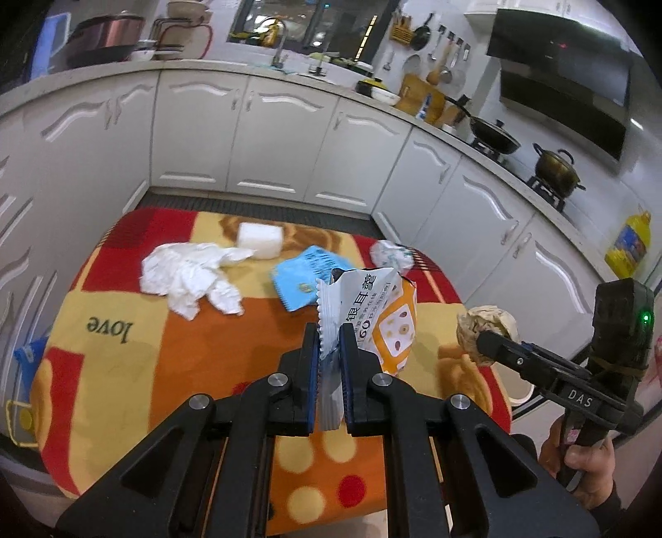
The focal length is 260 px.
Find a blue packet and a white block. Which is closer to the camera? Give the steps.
Blue packet: at (306, 277), depth ≈ 27.9 cm
White block: at (261, 238), depth ≈ 31.3 cm
Comparison: 27.9 < 31.3
Answer: blue packet
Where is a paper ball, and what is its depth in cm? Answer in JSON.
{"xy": [486, 325], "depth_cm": 16.3}
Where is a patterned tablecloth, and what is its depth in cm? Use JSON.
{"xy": [137, 373], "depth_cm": 16.8}
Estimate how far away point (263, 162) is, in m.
1.23
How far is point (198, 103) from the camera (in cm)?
89.9
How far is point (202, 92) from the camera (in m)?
0.87
